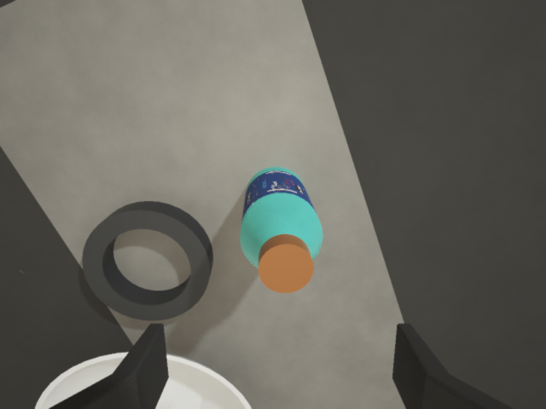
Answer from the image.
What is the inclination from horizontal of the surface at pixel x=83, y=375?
44°

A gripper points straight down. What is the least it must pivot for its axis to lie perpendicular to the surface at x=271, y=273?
0°

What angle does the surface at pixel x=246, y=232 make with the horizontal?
62°

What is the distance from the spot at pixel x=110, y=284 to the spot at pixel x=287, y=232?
19.6 cm

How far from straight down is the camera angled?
19°

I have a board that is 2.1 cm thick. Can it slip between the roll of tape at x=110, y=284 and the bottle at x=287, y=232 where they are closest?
Yes

